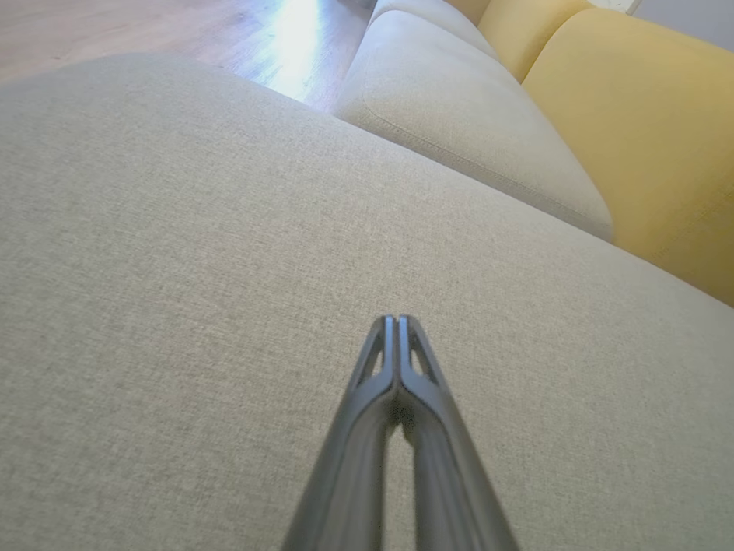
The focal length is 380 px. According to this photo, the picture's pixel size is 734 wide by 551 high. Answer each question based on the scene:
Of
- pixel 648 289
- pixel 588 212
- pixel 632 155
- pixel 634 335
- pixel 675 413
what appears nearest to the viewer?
pixel 675 413

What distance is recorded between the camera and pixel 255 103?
38.0 centimetres

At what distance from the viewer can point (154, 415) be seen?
155 millimetres

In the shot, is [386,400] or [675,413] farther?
[675,413]

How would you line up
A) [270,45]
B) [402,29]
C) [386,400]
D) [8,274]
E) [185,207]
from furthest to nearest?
[270,45]
[402,29]
[185,207]
[8,274]
[386,400]

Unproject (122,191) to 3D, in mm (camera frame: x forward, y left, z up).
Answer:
(228, 140, 48)

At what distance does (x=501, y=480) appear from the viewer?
18.4 centimetres

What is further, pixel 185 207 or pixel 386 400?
pixel 185 207

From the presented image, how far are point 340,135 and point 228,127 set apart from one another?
0.387ft

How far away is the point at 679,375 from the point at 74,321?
0.41 metres

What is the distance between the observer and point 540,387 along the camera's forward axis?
231 mm

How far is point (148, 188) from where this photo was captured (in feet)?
0.78

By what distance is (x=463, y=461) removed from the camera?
0.198ft

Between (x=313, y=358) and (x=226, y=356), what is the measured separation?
4.1cm

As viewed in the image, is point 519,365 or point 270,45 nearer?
point 519,365

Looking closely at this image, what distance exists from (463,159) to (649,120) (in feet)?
1.60

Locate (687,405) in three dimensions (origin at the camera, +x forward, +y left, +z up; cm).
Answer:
(27.2, -25.3, -10.3)

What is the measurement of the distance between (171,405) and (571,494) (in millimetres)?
206

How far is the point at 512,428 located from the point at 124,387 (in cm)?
19.1

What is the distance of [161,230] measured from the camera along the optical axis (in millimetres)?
217

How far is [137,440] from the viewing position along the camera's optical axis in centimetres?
14.8

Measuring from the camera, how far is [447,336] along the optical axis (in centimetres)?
23.3

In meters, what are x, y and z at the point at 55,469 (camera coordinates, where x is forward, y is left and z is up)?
(0.134, 0.111, -0.069)
